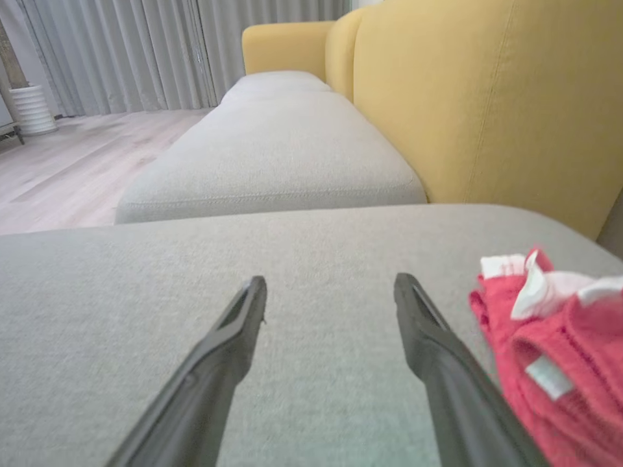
> How far off is the garment at x=611, y=363 from the point at x=571, y=312? Report lengths in mm.
26 millimetres
> How far off is the point at x=493, y=50 from the point at x=191, y=163? Report lengths in mm.
515 millimetres
> How far off is the point at x=36, y=67 from the point at x=616, y=399? Report lengths in mm.
4206 millimetres
> How far off is the point at x=438, y=27 from the point at x=391, y=247? Report lengths in mm.
474 millimetres
> From where this photo was taken, how far away is the point at x=571, y=312? Report lengths in mm.
141 millimetres
> Tell me the distance from the viewpoint to the point at x=191, y=163. Report lengths in mm.
615 millimetres
> Which one is more distant from the lens: the point at x=493, y=50 or the garment at x=611, y=363?
the point at x=493, y=50
> Can you tell how far the point at x=616, y=399 is from the camera? Report lengths in mm.
108 millimetres
